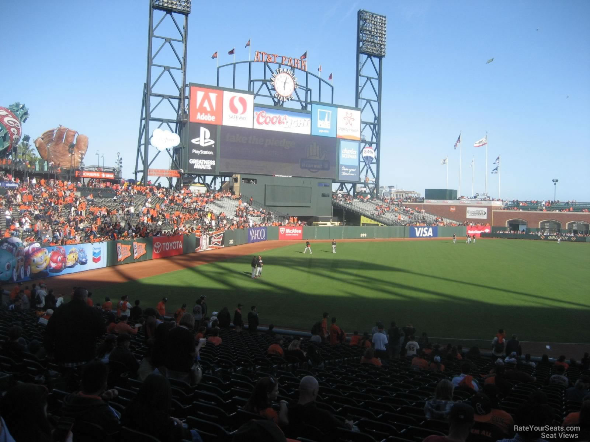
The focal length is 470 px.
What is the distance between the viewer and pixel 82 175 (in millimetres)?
52688

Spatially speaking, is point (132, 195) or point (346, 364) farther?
point (132, 195)

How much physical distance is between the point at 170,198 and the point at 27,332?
3717cm

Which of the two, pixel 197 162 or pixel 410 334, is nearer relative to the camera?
pixel 410 334

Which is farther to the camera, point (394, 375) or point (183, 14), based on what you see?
point (183, 14)

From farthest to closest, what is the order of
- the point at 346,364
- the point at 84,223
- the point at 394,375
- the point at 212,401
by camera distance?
the point at 84,223, the point at 346,364, the point at 394,375, the point at 212,401

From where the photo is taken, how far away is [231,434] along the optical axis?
3.91 m

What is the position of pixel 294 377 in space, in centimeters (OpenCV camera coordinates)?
(0, 235, 705)

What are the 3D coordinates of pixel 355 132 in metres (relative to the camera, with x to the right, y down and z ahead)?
(7.71, -11.32, 59.75)

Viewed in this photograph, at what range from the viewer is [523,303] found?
68.1 feet

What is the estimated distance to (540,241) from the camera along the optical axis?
63.2 metres

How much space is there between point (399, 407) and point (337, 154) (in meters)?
54.3

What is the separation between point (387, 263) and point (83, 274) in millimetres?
19695

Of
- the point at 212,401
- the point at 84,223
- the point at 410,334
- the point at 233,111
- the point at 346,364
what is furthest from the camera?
the point at 233,111

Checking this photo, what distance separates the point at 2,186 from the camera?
31.0 meters

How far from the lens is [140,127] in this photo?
162 ft

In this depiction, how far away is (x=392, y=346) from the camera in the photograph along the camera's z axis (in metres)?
13.3

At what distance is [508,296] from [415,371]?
1459 centimetres

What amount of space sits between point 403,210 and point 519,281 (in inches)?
1900

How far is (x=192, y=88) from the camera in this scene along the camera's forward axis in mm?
48812

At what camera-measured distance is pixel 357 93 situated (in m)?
65.6

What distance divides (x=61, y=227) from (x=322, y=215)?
35308 millimetres

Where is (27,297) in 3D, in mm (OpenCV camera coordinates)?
(-9576, 2726, 16828)
